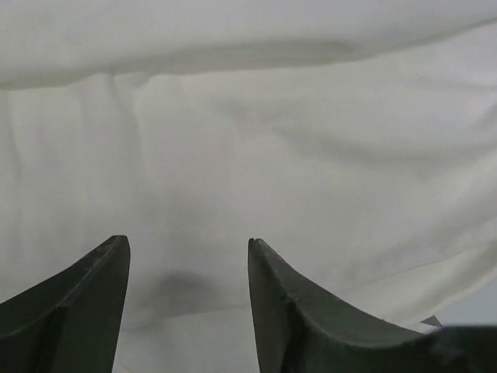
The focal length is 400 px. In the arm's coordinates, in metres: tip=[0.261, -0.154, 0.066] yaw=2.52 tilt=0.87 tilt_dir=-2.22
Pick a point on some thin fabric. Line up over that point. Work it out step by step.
Thin fabric: pixel (188, 92)
Where the gripper would land: (187, 231)
Offset right in the picture ≈ 0.000 m
Offset up in the picture ≈ 0.071 m
Picture right, in the arm's axes = (cos(yaw), sin(yaw)) = (cos(2.52), sin(2.52)) = (-0.813, 0.582)
Picture up, in the arm's axes = (-sin(yaw), cos(yaw)) = (-0.582, -0.813)
Move = offset right × picture right + offset up × picture up = 0.000 × (-0.813, 0.582) + 0.071 × (-0.582, -0.813) = (-0.041, -0.058) m
Target = tip + move = (0.261, -0.154) + (-0.041, -0.058) = (0.220, -0.212) m
Distance to move = √((-0.041)² + (-0.058)²) = 0.071 m
Lined up already (within 0.02 m)? 0.071 ≥ 0.02, so no
